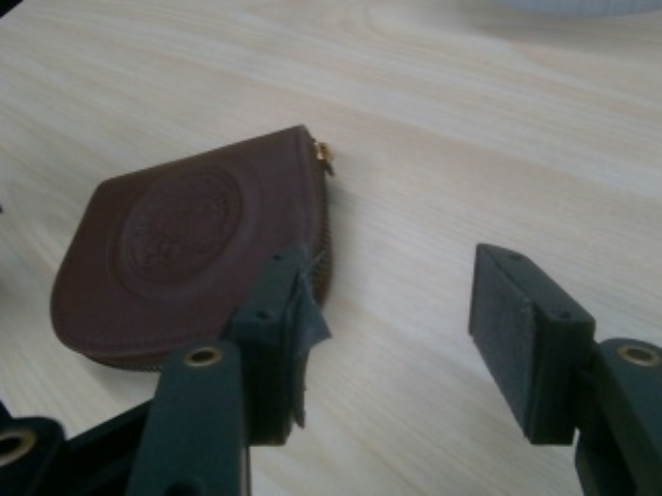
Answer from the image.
(1) distance from camera to the pouch at pixel (183, 249)? Answer in a sentence.
Solution: The pouch at pixel (183, 249) has a depth from the camera of 0.157 metres.
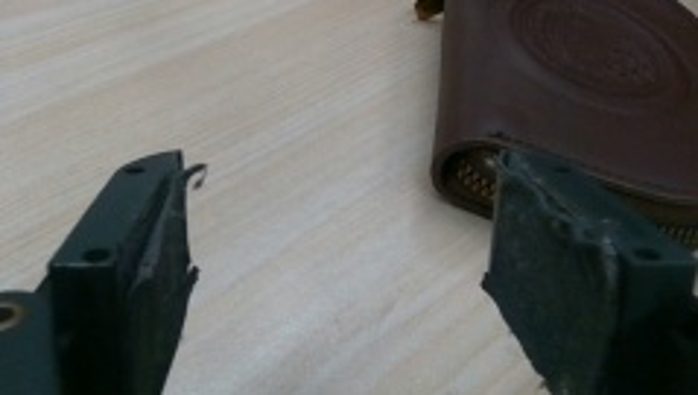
(2) distance from camera to the pouch at pixel (591, 86)? Answer in a sentence.
Solution: The pouch at pixel (591, 86) has a depth from the camera of 0.180 metres.
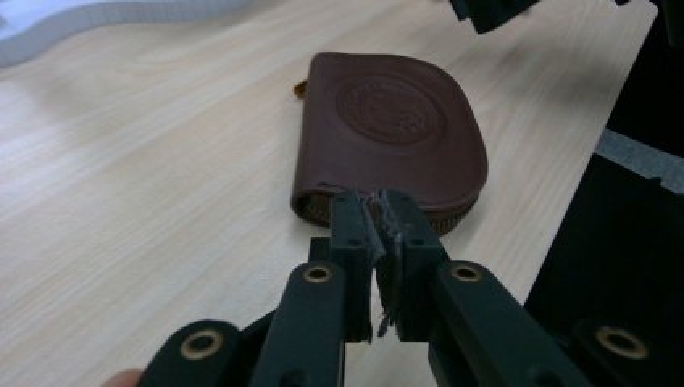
(3) distance from camera to the pouch at pixel (387, 121)? Answer in a sentence.
Solution: The pouch at pixel (387, 121) has a depth from the camera of 0.163 metres.
